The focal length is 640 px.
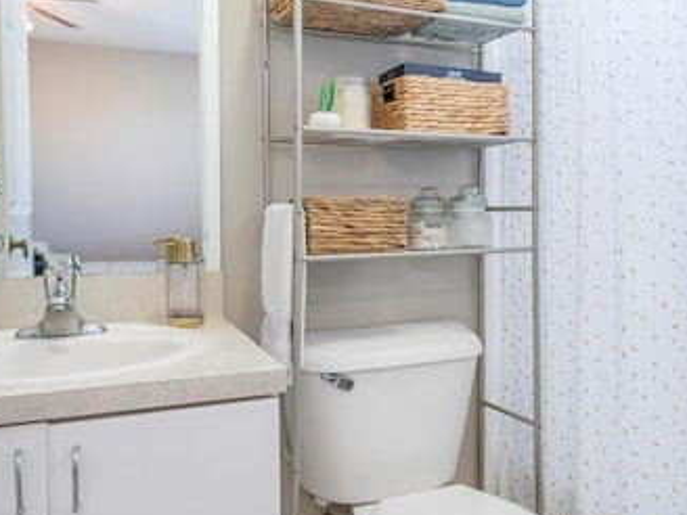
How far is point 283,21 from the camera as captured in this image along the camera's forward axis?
1519 millimetres

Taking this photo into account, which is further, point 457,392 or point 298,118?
point 457,392

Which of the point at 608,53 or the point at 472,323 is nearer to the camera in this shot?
the point at 608,53

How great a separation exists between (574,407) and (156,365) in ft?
3.33

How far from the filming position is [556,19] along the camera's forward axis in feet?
5.03

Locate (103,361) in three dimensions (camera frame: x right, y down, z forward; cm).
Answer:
(-47, 20, 135)

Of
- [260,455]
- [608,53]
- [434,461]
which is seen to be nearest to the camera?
[260,455]

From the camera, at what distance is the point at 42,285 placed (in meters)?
1.47

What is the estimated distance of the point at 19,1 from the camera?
1.41 meters

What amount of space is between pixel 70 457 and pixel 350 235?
698 mm

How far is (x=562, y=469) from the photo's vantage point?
1644 mm

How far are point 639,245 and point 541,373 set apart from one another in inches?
19.9

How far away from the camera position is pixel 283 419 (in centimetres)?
161

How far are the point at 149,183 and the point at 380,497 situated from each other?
0.92m

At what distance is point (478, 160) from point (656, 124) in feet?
2.07

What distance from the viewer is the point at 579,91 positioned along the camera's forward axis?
1431 millimetres

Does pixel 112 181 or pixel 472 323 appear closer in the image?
pixel 112 181

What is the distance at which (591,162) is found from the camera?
141 cm

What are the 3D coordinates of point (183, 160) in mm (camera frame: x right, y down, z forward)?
(-378, -239, 1551)

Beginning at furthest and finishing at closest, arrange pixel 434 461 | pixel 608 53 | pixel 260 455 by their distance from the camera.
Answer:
1. pixel 434 461
2. pixel 608 53
3. pixel 260 455

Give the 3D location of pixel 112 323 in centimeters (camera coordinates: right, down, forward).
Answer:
(-51, 14, 150)

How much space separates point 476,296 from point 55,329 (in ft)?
3.58

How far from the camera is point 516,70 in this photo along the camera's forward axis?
67.6 inches
